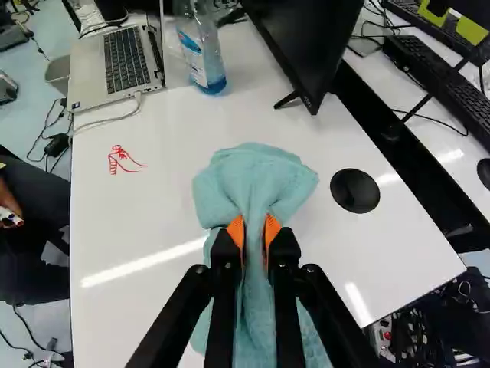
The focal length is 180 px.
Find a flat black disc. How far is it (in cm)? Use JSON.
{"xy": [355, 191], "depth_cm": 33.6}
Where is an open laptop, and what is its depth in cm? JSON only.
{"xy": [115, 65], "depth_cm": 46.4}
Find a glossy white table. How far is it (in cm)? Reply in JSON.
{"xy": [154, 221], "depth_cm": 31.8}
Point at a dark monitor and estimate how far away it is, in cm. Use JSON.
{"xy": [302, 37], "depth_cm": 31.4}
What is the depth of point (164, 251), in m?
0.30
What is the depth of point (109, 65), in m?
0.47
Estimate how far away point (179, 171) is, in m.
0.36
